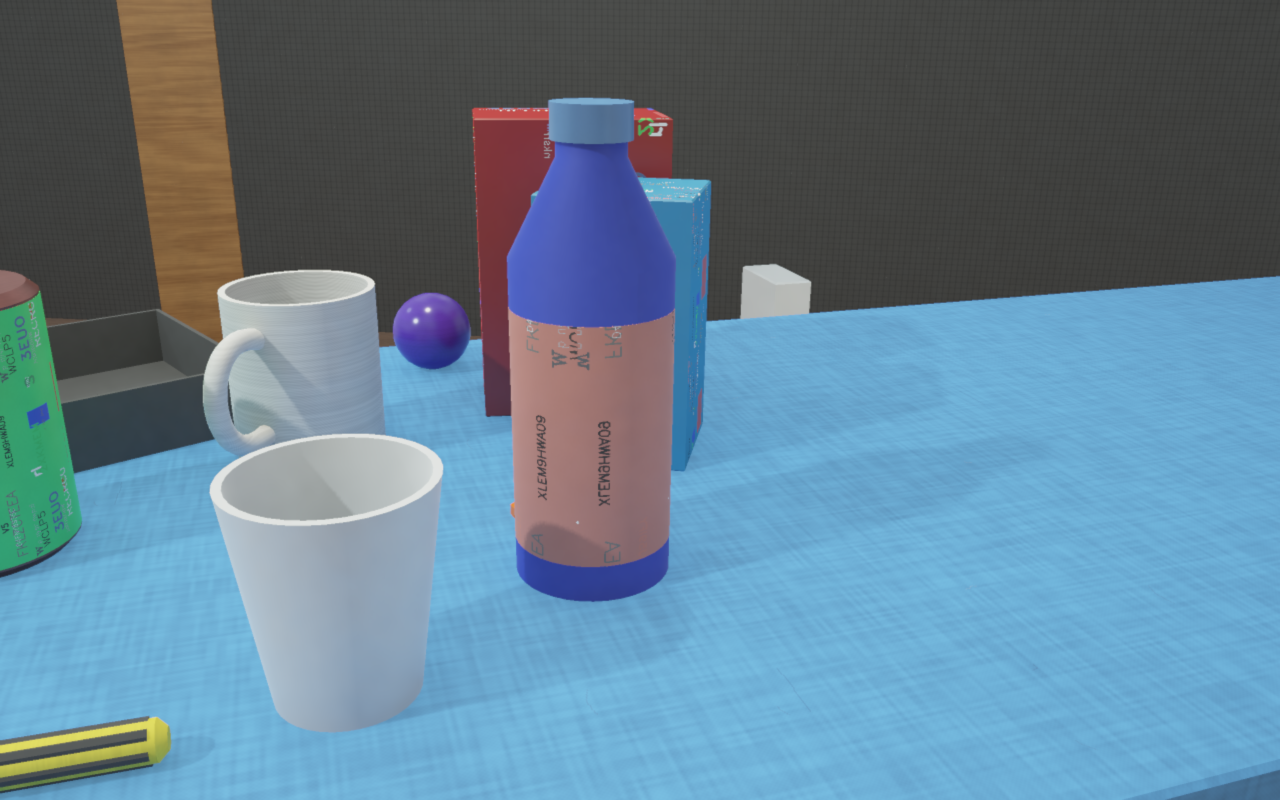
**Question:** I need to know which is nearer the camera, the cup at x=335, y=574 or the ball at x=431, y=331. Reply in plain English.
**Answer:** Of the cup at x=335, y=574 and the ball at x=431, y=331, the shallower in depth is the cup.

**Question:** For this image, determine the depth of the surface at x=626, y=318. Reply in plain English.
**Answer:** The distance between the lens and the surface at x=626, y=318 is 36.7 centimetres.

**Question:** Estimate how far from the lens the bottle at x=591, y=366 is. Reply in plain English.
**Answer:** The camera's distance to the bottle at x=591, y=366 comes out to 37.0 centimetres.

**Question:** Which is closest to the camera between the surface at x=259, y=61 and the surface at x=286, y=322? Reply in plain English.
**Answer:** Of the surface at x=286, y=322 and the surface at x=259, y=61, the one nearer the lens is the surface at x=286, y=322.

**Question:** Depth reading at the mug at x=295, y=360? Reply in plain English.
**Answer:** The camera is separated from the mug at x=295, y=360 by 48.8 centimetres.

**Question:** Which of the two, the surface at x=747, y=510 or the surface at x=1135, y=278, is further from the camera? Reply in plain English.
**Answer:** From the camera's viewpoint, the farther of the surface at x=747, y=510 and the surface at x=1135, y=278 is the surface at x=1135, y=278.

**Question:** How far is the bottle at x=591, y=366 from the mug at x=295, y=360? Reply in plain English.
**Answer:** As the crow flies, the bottle at x=591, y=366 to the mug at x=295, y=360 is 18.6 centimetres.

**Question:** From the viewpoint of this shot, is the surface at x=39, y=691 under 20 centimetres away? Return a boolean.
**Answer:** false

